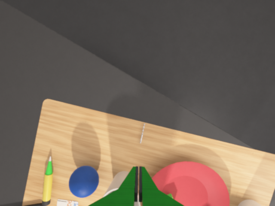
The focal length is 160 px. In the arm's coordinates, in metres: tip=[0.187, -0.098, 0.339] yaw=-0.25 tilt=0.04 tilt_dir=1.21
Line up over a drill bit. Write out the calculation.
Drill bit: pixel (142, 134)
Spot straight below the gripper: (139, 117)
Offset right in the picture ~ 0.008 m
Offset up in the picture ~ -0.041 m
Picture right, in the arm's axes = (cos(yaw), sin(yaw)) = (cos(-0.25), sin(-0.25)) = (0.969, -0.247)
Picture up, in the arm's axes = (-sin(yaw), cos(yaw)) = (0.247, 0.969)
Move = offset right * picture right + offset up * picture up = 0.008 * (0.969, -0.247) + (-0.041) * (0.247, 0.969) = (-0.002, -0.042) m
Target = tip + move = (0.187, -0.098) + (-0.002, -0.042) = (0.185, -0.140) m
Distance to move = sqrt((-0.002)**2 + (-0.042)**2) = 0.042 m
Lined up before the move (within 0.02 m)? 0.042 >= 0.02, so no
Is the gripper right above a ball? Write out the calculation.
Ball: pixel (84, 181)
Spot straight below the gripper: (139, 117)
Offset right in the picture ~ -0.115 m
Offset up in the picture ~ -0.131 m
Picture right, in the arm's axes = (cos(yaw), sin(yaw)) = (cos(-0.25), sin(-0.25)) = (0.969, -0.247)
Picture up, in the arm's axes = (-sin(yaw), cos(yaw)) = (0.247, 0.969)
Move = offset right * picture right + offset up * picture up = -0.115 * (0.969, -0.247) + (-0.131) * (0.247, 0.969) = (-0.144, -0.099) m
Target = tip + move = (0.187, -0.098) + (-0.144, -0.099) = (0.043, -0.197) m
Distance to move = sqrt((-0.144)**2 + (-0.099)**2) = 0.175 m
Lined up (within 0.02 m)? 0.175 >= 0.02, so no
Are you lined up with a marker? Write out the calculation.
Marker: pixel (47, 184)
Spot straight below the gripper: (139, 117)
Offset right in the picture ~ -0.220 m
Offset up in the picture ~ -0.167 m
Picture right, in the arm's axes = (cos(yaw), sin(yaw)) = (cos(-0.25), sin(-0.25)) = (0.969, -0.247)
Picture up, in the arm's axes = (-sin(yaw), cos(yaw)) = (0.247, 0.969)
Move = offset right * picture right + offset up * picture up = -0.220 * (0.969, -0.247) + (-0.167) * (0.247, 0.969) = (-0.254, -0.107) m
Target = tip + move = (0.187, -0.098) + (-0.254, -0.107) = (-0.067, -0.205) m
Distance to move = sqrt((-0.254)**2 + (-0.107)**2) = 0.276 m
Lined up (within 0.02 m)? 0.276 >= 0.02, so no
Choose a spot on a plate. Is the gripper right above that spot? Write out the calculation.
Plate: pixel (192, 184)
Spot straight below the gripper: (139, 117)
Offset right in the picture ~ 0.136 m
Offset up in the picture ~ -0.166 m
Picture right, in the arm's axes = (cos(yaw), sin(yaw)) = (cos(-0.25), sin(-0.25)) = (0.969, -0.247)
Picture up, in the arm's axes = (-sin(yaw), cos(yaw)) = (0.247, 0.969)
Move = offset right * picture right + offset up * picture up = 0.136 * (0.969, -0.247) + (-0.166) * (0.247, 0.969) = (0.091, -0.194) m
Target = tip + move = (0.187, -0.098) + (0.091, -0.194) = (0.278, -0.292) m
Distance to move = sqrt(0.091**2 + (-0.194)**2) = 0.214 m
Lined up (within 0.02 m)? 0.214 >= 0.02, so no
